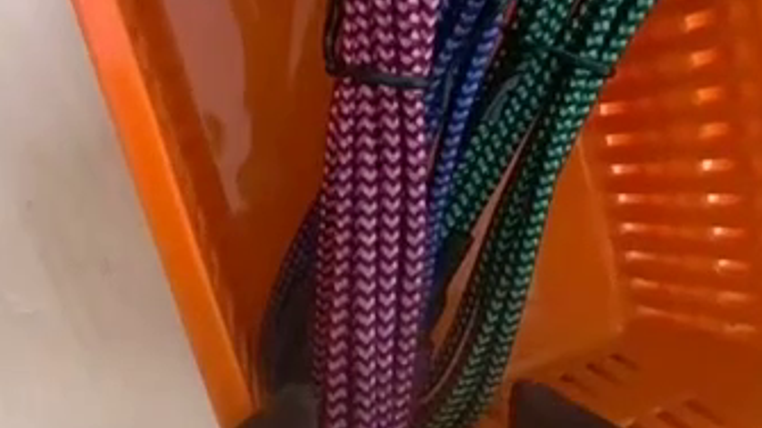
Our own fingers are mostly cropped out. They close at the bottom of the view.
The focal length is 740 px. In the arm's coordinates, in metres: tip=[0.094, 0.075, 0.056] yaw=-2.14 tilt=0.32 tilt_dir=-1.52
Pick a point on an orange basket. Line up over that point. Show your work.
Orange basket: at (717, 144)
Going straight down, the gripper lands at: (388, 386)
Error right in the picture ≈ 0.075 m
Error up in the picture ≈ 0.041 m
Picture right, in the arm's axes = (cos(yaw), sin(yaw)) = (cos(-2.14), sin(-2.14)) = (-0.539, -0.842)
Picture up, in the arm's axes = (-sin(yaw), cos(yaw)) = (0.842, -0.539)
Move = error right * picture right + error up * picture up = 0.075 * (-0.539, -0.842) + 0.041 * (0.842, -0.539) = (-0.006, -0.085) m
New position = tip + move = (0.094, 0.075) + (-0.006, -0.085) = (0.088, -0.010) m
Distance to move = sqrt((-0.006)^2 + (-0.085)^2) = 0.085 m
Lined up already (within 0.02 m)? 0.085 >= 0.02, so no
